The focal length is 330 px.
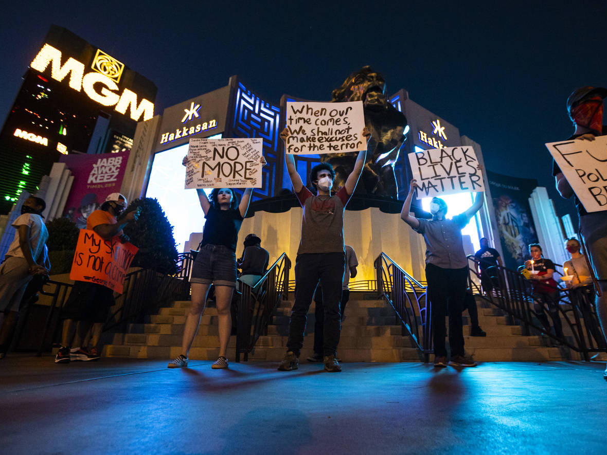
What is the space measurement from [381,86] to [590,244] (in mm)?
10828

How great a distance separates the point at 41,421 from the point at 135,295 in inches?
209

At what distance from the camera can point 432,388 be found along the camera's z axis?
1627 mm

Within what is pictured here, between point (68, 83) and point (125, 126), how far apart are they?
656 centimetres

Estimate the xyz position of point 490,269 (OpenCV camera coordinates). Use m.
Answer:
(3.76, 0.85, 6.68)

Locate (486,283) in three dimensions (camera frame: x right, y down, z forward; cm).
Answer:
(357, 108, 646)

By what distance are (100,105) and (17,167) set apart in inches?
478

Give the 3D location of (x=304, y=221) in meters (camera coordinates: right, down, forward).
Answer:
(0.01, -0.05, 3.02)

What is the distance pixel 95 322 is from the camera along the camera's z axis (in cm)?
346

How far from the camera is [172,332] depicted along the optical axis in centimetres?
524

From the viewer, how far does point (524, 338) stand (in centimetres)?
469

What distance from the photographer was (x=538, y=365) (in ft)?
10.7

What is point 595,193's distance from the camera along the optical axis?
88.2 inches

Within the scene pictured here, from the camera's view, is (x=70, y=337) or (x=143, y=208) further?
(x=143, y=208)

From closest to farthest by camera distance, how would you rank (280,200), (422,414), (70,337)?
1. (422,414)
2. (70,337)
3. (280,200)

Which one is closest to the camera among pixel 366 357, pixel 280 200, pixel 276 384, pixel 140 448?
pixel 140 448

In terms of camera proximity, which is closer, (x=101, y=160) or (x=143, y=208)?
(x=143, y=208)

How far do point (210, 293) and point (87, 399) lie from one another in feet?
15.0

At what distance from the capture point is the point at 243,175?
146 inches

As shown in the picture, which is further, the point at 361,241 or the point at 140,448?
the point at 361,241

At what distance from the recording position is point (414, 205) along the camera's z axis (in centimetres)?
1080

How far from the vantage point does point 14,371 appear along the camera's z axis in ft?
7.51

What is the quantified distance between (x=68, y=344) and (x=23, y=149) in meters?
39.7
